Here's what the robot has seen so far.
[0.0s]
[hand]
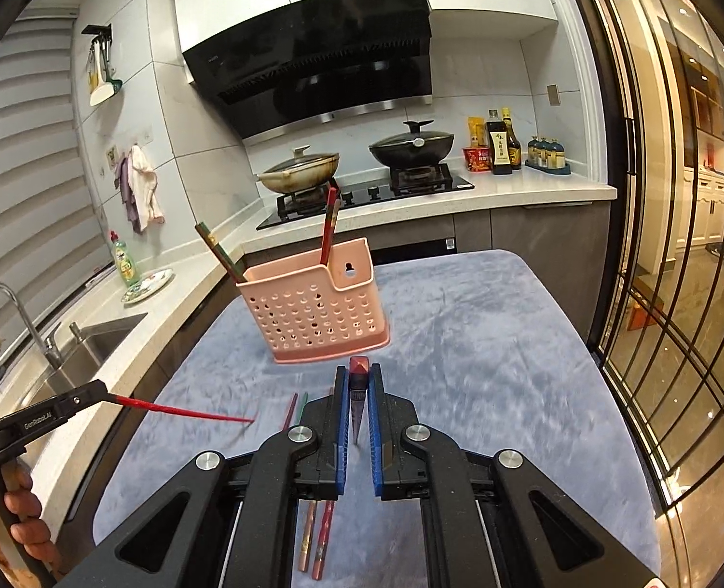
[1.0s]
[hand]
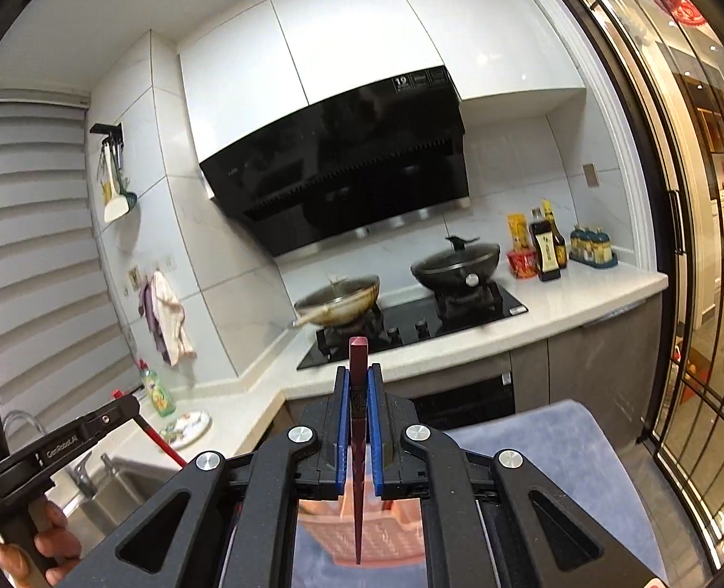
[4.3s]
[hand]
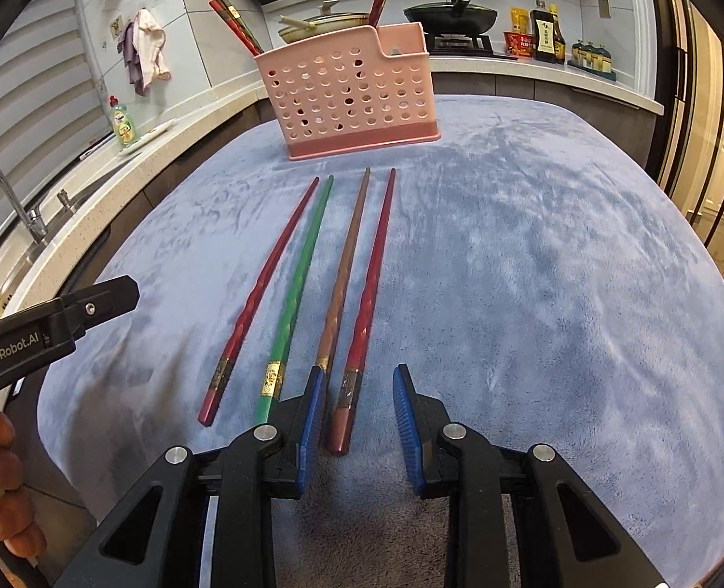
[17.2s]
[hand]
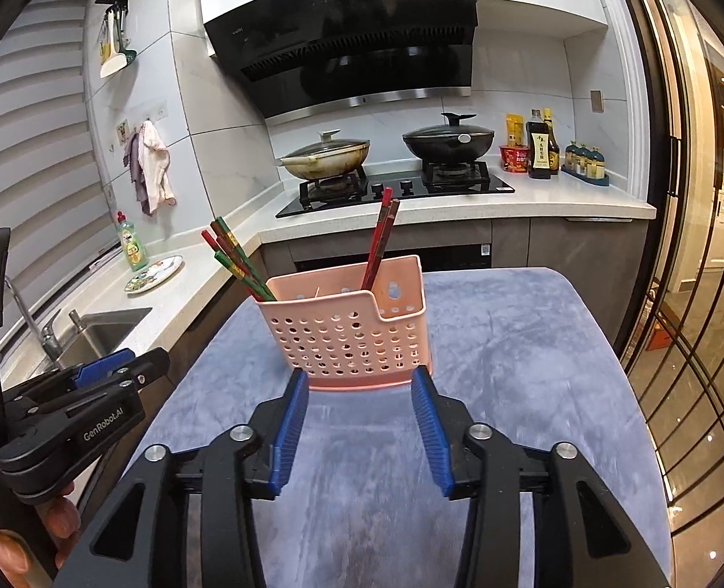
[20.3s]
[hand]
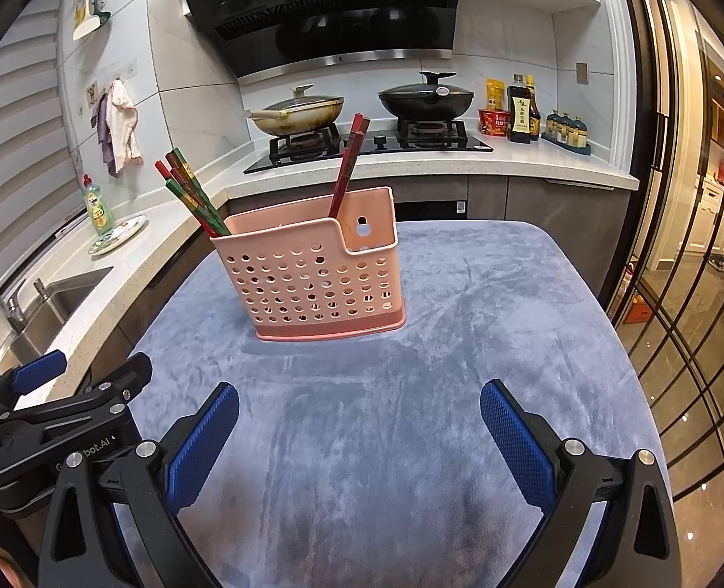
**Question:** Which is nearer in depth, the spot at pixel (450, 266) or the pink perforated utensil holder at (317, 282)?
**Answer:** the pink perforated utensil holder at (317, 282)

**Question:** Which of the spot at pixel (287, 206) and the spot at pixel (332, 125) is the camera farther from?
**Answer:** the spot at pixel (332, 125)

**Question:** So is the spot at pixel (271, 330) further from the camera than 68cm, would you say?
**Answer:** no

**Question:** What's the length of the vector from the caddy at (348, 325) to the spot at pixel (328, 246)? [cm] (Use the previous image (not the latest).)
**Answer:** 56.9cm

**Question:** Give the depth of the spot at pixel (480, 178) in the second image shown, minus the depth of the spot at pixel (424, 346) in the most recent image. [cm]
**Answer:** 85.0cm

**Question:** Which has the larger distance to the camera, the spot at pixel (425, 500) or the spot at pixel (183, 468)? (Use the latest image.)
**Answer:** the spot at pixel (425, 500)

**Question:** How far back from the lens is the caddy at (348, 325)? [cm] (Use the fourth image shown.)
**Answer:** 31.8cm

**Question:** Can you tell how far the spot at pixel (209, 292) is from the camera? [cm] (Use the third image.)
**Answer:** 20.1cm

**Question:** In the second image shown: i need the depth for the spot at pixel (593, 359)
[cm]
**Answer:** 69.9cm

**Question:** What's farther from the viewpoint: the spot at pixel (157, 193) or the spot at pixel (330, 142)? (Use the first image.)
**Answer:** the spot at pixel (330, 142)

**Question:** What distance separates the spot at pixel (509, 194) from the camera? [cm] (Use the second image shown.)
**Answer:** 115.3cm

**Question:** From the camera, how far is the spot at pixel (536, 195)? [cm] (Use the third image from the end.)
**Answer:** 20.1cm

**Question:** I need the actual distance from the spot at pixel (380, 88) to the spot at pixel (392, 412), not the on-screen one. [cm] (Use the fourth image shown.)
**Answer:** 116.7cm

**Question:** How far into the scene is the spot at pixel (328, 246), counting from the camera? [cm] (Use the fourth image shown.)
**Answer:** 85.4cm

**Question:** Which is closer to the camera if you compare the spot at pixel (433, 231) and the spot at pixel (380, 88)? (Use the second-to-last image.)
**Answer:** the spot at pixel (433, 231)

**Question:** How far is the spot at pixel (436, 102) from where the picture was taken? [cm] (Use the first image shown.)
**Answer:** 114.0cm

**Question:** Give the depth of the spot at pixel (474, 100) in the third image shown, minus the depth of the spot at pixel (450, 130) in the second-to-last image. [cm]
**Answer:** -39.9cm

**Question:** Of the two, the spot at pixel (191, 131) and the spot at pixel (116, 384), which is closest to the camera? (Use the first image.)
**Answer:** the spot at pixel (116, 384)

